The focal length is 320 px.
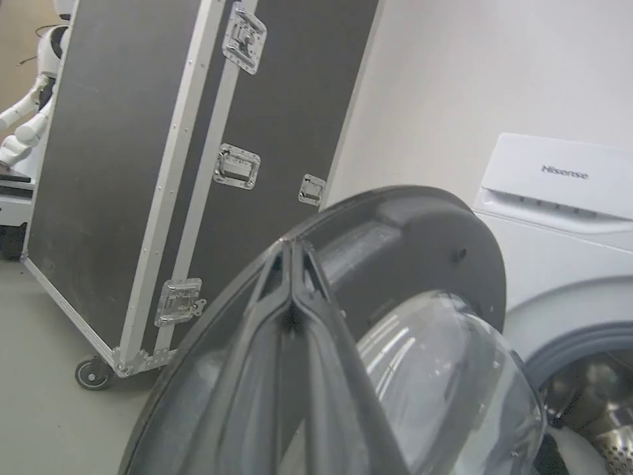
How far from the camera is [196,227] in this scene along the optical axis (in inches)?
31.87

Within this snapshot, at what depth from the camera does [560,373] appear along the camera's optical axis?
470mm

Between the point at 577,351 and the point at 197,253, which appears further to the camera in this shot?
the point at 197,253

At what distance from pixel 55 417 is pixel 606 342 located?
3.770 ft

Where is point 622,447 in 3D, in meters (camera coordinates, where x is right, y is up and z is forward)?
(0.424, -0.291, 0.444)

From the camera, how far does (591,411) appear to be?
1.539ft

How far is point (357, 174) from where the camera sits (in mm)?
1229

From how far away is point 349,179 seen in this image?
125.5 cm

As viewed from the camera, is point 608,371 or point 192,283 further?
point 192,283

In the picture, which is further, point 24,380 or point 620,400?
point 24,380

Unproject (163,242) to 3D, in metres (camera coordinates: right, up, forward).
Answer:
(-0.367, -0.013, 0.746)

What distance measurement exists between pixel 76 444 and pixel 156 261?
0.476 metres

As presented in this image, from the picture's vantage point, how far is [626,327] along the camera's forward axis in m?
0.417

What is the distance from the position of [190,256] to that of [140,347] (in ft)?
0.843

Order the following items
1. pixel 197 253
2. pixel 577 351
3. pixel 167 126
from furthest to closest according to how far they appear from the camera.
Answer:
1. pixel 197 253
2. pixel 167 126
3. pixel 577 351

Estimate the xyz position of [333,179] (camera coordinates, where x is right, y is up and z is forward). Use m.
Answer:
(0.066, 0.226, 1.259)

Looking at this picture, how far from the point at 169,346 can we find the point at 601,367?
2.979ft

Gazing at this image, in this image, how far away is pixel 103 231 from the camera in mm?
826

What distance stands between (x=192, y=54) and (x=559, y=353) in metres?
0.853

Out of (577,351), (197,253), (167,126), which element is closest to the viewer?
(577,351)

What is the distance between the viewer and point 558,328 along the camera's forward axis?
1.479ft

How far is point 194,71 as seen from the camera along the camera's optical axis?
677mm

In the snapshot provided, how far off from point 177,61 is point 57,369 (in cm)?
97.1
